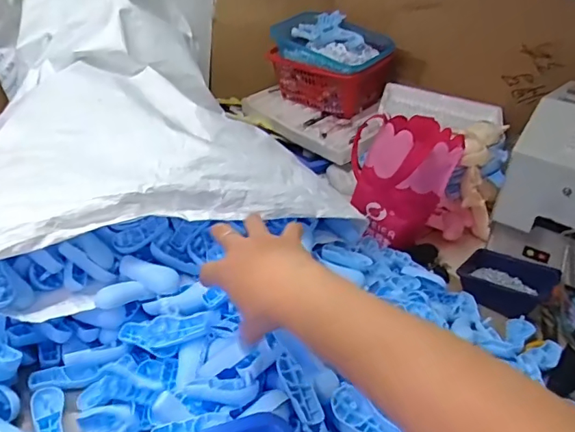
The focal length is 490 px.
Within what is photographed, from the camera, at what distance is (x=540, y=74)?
3.465 feet

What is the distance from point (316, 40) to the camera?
1.13m

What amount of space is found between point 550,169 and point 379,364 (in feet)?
1.91

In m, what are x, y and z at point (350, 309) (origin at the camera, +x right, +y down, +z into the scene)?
(0.040, 0.058, 0.310)

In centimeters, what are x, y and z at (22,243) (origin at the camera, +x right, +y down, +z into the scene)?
(-25.0, 2.6, 46.2)

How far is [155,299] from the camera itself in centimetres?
53.7

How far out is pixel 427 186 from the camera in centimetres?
77.0

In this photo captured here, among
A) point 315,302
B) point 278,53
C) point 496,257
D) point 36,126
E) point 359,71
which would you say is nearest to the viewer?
point 315,302

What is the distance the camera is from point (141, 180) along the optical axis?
21.07 inches

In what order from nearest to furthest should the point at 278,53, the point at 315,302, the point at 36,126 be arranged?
the point at 315,302, the point at 36,126, the point at 278,53

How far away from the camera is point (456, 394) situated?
0.27 metres

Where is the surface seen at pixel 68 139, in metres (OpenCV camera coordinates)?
(-0.254, -0.089, 0.567)

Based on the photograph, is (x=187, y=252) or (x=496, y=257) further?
(x=496, y=257)

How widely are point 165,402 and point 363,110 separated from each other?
872mm

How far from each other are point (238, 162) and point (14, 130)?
0.27m

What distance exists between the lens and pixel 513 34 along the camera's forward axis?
1084mm

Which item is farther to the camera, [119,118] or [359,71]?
[359,71]

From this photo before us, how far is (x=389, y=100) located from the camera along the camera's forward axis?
1.09 m

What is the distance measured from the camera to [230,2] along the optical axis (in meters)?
1.27

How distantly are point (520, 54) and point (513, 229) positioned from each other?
0.47m

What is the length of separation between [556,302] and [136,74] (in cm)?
71.5

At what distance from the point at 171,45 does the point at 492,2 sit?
725 millimetres
